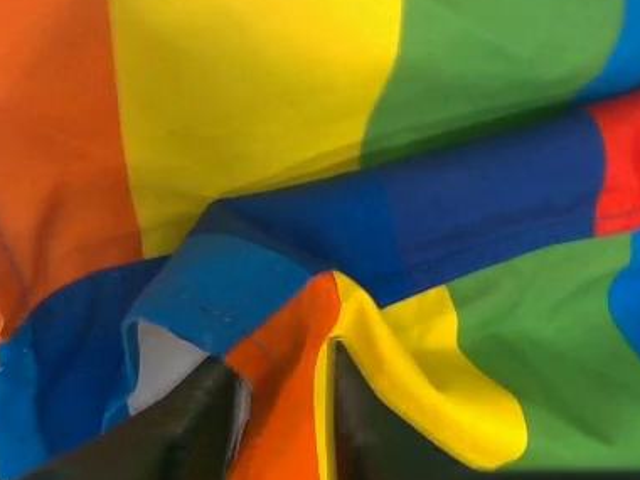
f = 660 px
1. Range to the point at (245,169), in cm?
17.9
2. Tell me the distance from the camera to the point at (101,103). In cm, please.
15.6
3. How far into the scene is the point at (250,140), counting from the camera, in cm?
17.5
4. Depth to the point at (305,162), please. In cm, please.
18.4
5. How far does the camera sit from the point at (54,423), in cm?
17.7
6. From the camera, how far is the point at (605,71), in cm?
20.2
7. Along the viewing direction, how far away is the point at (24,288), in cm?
16.4
